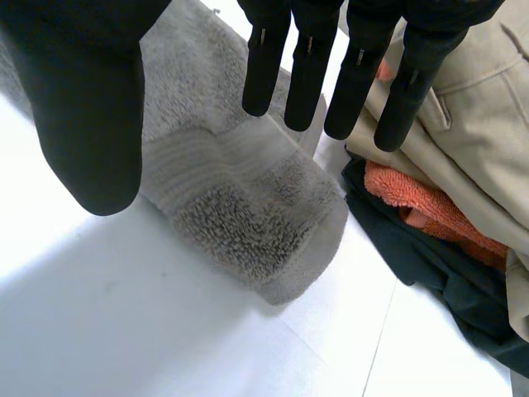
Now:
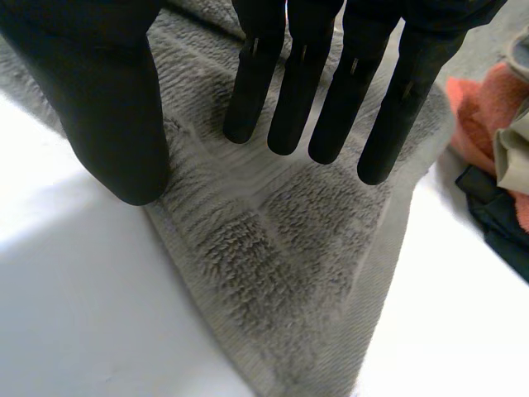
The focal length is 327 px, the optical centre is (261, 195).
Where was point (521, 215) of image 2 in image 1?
[365, 177]
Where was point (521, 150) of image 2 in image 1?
[362, 119]
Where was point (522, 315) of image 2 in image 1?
[346, 261]
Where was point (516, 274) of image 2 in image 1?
[360, 229]
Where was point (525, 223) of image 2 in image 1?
[367, 185]
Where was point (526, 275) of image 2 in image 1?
[368, 231]
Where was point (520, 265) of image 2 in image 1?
[365, 222]
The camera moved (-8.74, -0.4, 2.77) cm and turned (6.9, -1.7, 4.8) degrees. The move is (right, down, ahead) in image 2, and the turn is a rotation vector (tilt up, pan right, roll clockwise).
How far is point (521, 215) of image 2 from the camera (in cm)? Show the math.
In image 1: (365, 177)
Lens distortion: small
With the camera's turn undone = (365, 177) rotated by (-6.9, 1.7, -4.8) degrees = (375, 207)
Shift in x = 375 - 521 = -146 px
Pixels from centre = 375 - 261 = 114 px
Depth = (focal length · move right - pixels from centre · move ahead) / shift = (327 · (-8.74) - 114 · 2.77) / (-146) = (-2857.98 - 315.78) / (-146) = -3173.76 / (-146) = 21.7 cm
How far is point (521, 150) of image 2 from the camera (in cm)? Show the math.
In image 1: (362, 119)
Lens distortion: small
With the camera's turn undone = (362, 119) rotated by (-6.9, 1.7, -4.8) degrees = (365, 151)
Shift in x = 365 - 521 = -156 px
Pixels from centre = 365 - 261 = 104 px
Depth = (focal length · move right - pixels from centre · move ahead) / shift = (327 · (-8.74) - 104 · 2.77) / (-156) = (-2857.98 - 288.08) / (-156) = -3146.06 / (-156) = 20.2 cm
